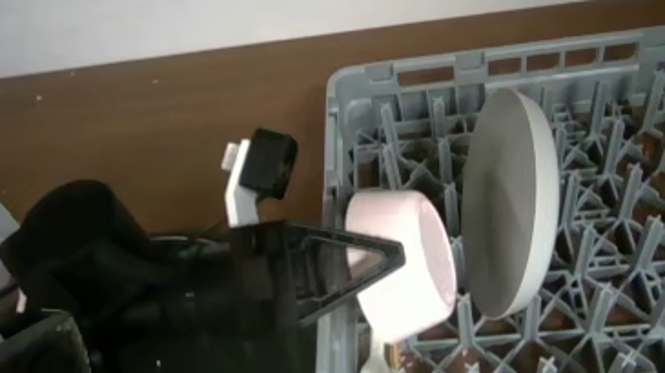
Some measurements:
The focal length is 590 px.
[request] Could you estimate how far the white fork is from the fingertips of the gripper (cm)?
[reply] 43 centimeters
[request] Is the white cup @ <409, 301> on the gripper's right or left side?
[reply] Right
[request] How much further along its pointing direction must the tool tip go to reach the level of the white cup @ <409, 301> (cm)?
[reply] 29 centimeters
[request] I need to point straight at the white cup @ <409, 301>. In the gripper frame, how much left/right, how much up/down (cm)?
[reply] Right: 3 centimeters, then down: 24 centimeters
